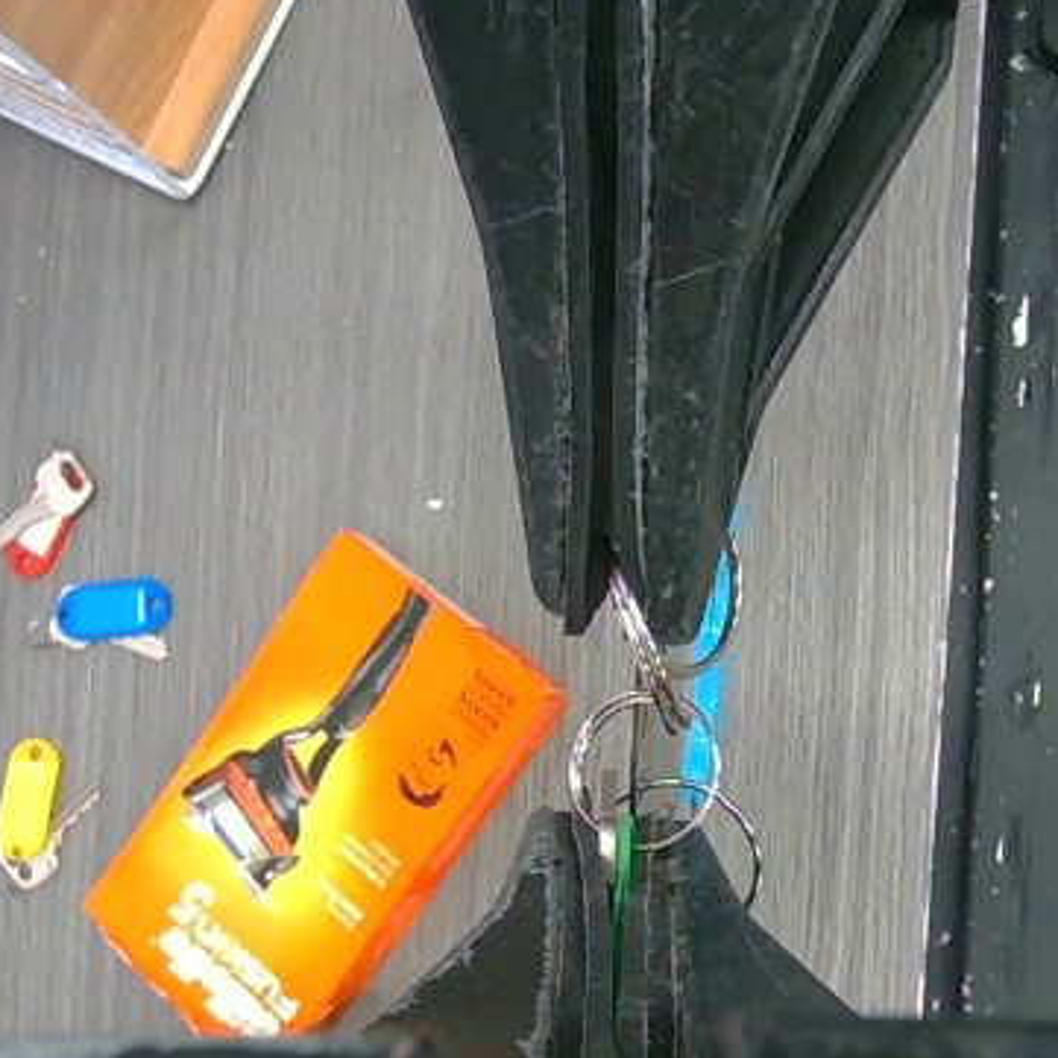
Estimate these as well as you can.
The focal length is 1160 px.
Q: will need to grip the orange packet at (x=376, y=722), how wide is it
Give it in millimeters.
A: roughly 103mm
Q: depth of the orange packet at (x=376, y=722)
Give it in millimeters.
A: roughly 409mm
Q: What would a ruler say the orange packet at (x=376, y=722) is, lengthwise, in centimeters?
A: roughly 17.9cm
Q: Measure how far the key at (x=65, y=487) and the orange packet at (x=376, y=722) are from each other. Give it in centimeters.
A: roughly 17.2cm
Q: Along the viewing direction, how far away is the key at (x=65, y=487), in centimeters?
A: roughly 45.6cm
